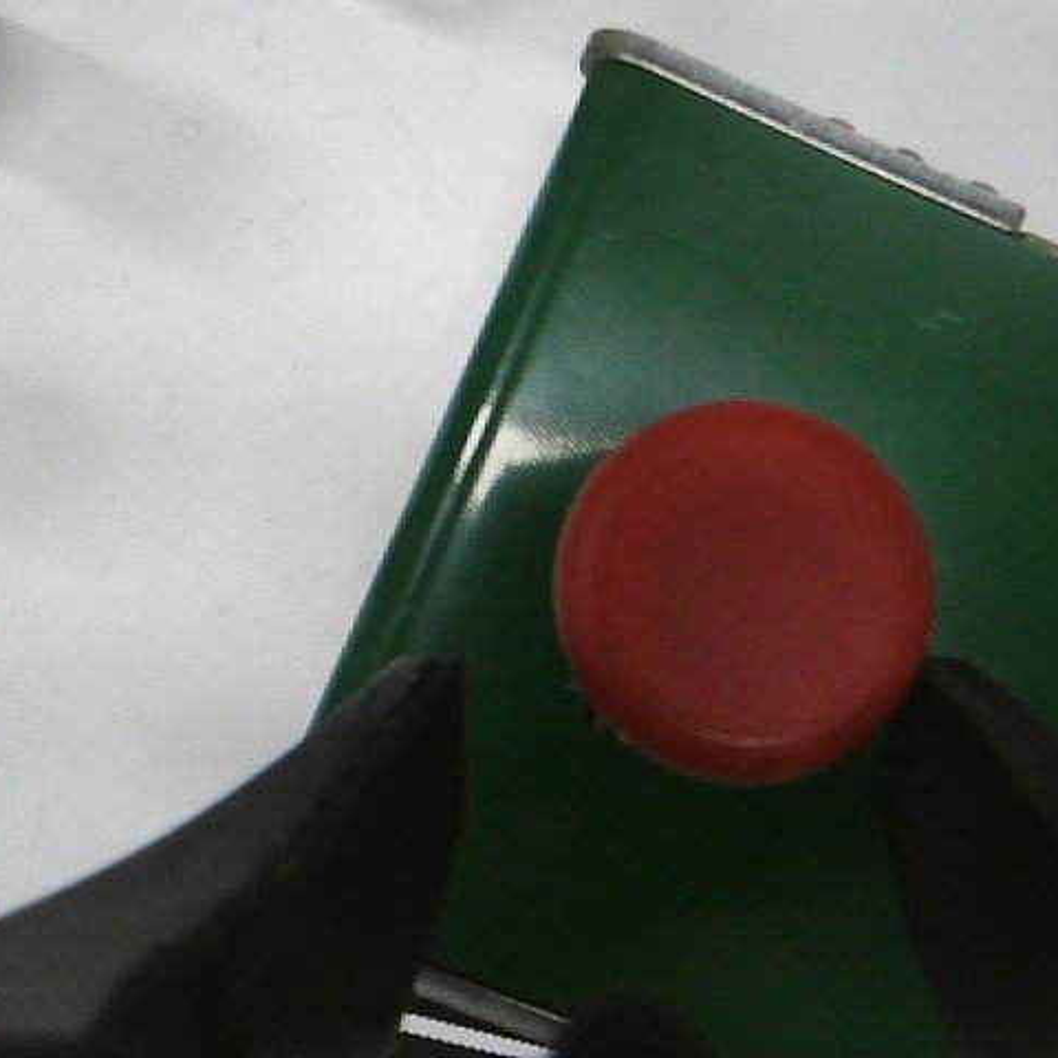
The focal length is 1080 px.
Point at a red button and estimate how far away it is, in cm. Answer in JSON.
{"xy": [743, 571], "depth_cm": 11.0}
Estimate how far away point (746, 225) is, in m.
0.18
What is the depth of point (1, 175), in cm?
24.4
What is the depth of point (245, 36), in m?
0.25
